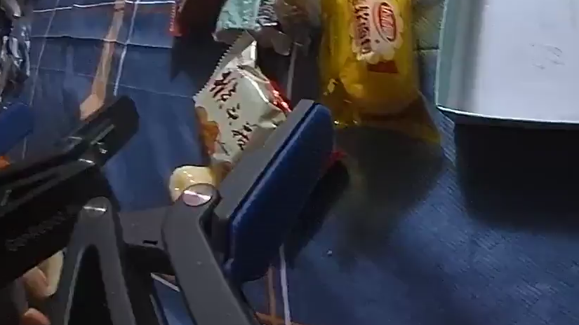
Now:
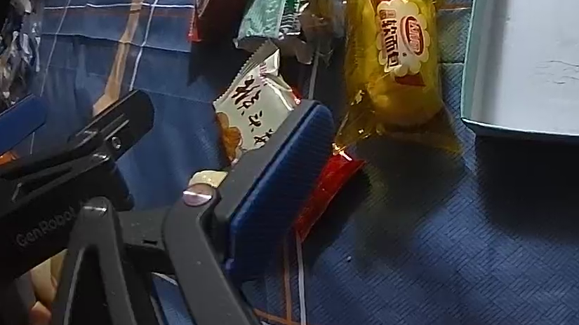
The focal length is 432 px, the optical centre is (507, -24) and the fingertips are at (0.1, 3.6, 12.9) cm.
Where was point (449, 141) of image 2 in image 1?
[427, 129]
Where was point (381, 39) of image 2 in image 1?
[354, 26]
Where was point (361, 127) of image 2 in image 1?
[337, 117]
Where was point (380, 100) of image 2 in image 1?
[353, 89]
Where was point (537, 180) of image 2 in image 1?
[519, 169]
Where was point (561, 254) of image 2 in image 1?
[545, 246]
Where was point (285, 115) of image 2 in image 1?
[262, 108]
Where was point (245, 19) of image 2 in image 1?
[223, 11]
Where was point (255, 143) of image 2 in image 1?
[233, 136]
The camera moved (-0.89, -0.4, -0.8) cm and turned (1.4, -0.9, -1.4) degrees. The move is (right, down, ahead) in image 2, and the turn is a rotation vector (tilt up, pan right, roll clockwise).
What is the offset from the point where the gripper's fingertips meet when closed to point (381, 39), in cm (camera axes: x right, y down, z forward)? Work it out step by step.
In image 1: (354, 26)
Lens distortion: too large to triangulate
Estimated depth ≈ 21.1 cm
Right of the camera ≈ -6.4 cm
Down from the camera ≈ 3.2 cm
Offset = (right, down, depth) − fingertips = (-6.4, 3.2, 21.1) − (0.1, 3.6, 12.9) = (-6.5, -0.4, 8.2) cm
Between the fingers? no
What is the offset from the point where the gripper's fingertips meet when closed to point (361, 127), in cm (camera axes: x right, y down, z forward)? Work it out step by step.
In image 1: (337, 117)
Lens distortion: too large to triangulate
Estimated depth ≈ 20.7 cm
Right of the camera ≈ -7.6 cm
Down from the camera ≈ 7.9 cm
Offset = (right, down, depth) − fingertips = (-7.6, 7.9, 20.7) − (0.1, 3.6, 12.9) = (-7.7, 4.3, 7.8) cm
Between the fingers? no
